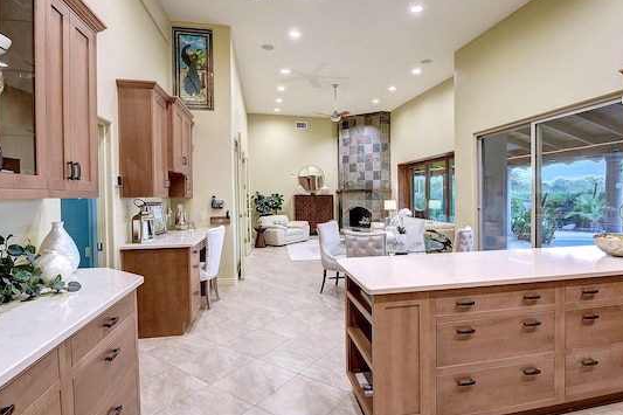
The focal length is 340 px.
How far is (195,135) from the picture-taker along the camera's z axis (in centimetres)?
512

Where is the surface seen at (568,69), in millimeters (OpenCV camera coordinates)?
(2802, -1495, 3650)

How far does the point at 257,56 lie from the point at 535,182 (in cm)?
493

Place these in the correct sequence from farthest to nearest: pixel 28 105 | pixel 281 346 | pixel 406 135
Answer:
pixel 406 135, pixel 281 346, pixel 28 105

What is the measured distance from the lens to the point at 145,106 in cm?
355

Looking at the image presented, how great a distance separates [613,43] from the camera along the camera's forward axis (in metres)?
3.20

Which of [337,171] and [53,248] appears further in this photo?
[337,171]

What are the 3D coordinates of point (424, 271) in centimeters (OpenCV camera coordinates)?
(69, 39, 203)

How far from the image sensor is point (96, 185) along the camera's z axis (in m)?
2.20

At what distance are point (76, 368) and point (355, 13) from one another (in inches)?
194

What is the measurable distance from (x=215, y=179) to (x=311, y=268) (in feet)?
8.49

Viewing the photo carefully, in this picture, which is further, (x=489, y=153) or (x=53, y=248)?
(x=489, y=153)

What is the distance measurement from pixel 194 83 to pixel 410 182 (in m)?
6.52

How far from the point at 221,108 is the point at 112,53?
1855 millimetres

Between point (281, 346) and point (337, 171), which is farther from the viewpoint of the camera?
point (337, 171)

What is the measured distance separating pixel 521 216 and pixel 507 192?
1.49 ft

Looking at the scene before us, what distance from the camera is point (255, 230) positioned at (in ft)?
32.9

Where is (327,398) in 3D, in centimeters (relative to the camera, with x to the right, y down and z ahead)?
(12, 129, 226)

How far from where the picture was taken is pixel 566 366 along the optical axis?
6.23ft

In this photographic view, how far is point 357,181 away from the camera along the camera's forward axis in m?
10.7

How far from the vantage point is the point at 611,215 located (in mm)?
3392

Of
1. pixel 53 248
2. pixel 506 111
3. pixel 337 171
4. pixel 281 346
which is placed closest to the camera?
pixel 53 248

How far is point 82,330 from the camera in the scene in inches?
54.5
